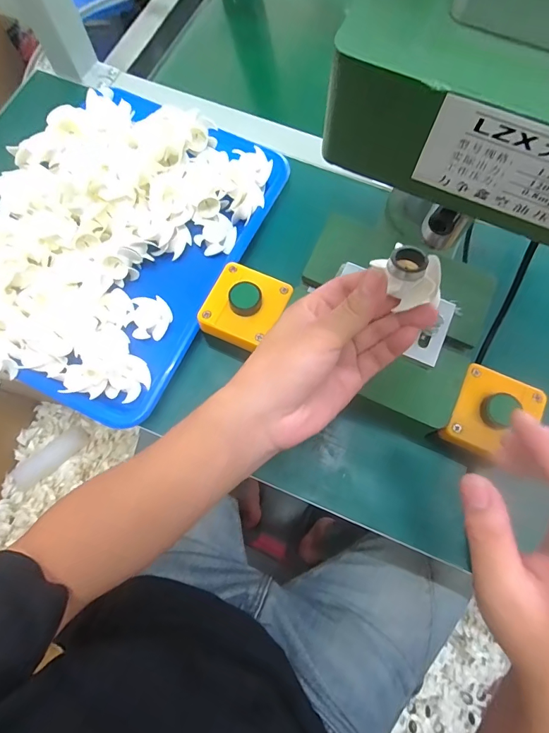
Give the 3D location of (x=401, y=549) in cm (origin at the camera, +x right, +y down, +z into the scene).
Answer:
(16.4, 23.7, 51.2)

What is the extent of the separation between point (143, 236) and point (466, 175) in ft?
1.087

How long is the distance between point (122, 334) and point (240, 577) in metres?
0.321

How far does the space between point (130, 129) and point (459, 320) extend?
1.286 feet

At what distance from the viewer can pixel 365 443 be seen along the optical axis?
14.58 inches

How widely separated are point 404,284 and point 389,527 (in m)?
0.228

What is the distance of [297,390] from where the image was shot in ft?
0.808

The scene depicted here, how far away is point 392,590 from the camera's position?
19.08 inches

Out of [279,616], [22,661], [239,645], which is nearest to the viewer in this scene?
[22,661]

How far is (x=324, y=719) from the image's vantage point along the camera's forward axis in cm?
41.0

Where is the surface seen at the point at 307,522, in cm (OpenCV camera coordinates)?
(7.8, 37.3, 94.5)

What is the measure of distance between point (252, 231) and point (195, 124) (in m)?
0.138

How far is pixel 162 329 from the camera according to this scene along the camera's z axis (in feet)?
1.281

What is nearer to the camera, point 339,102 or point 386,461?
point 339,102

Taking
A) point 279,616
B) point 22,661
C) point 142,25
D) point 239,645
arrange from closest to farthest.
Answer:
point 22,661 → point 239,645 → point 279,616 → point 142,25

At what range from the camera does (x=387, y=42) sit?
0.355 feet

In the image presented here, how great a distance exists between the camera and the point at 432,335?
1.073 ft

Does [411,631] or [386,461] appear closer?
[386,461]

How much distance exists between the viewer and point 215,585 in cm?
46.4

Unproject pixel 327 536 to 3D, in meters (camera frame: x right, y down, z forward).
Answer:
(0.114, 0.368, 0.857)

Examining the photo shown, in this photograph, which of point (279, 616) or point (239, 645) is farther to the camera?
point (279, 616)

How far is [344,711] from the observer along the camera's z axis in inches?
16.59

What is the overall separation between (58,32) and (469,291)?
0.527 metres
